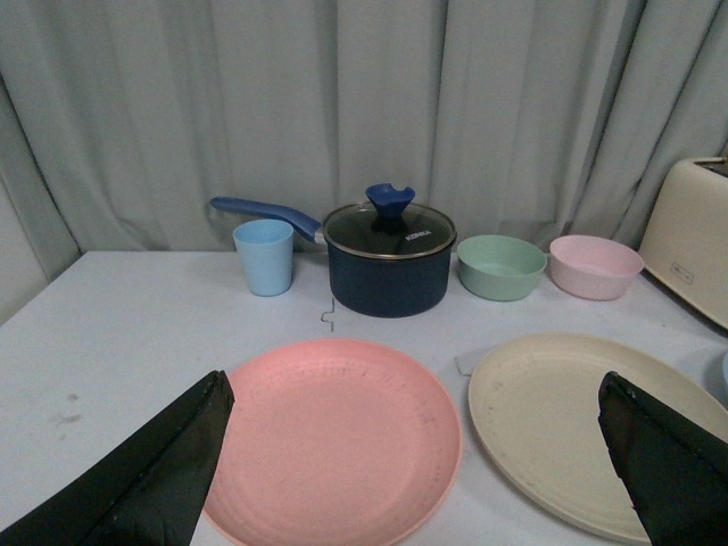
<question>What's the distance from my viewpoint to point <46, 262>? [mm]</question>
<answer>about 630 mm</answer>
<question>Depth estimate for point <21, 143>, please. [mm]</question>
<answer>about 581 mm</answer>
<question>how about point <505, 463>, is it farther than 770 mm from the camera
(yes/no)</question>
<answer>no</answer>
